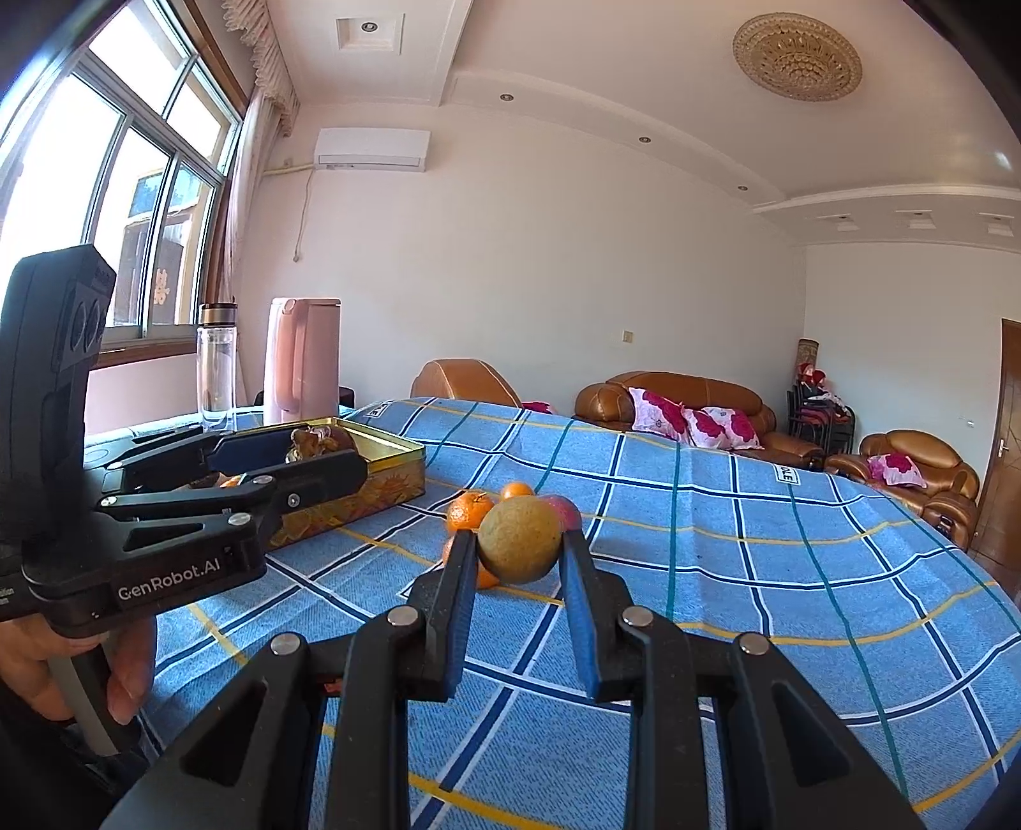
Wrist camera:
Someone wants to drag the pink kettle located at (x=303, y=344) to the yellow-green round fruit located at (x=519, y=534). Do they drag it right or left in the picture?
right
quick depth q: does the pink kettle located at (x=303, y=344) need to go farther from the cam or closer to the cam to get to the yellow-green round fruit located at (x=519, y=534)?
closer
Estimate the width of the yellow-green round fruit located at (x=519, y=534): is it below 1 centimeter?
no
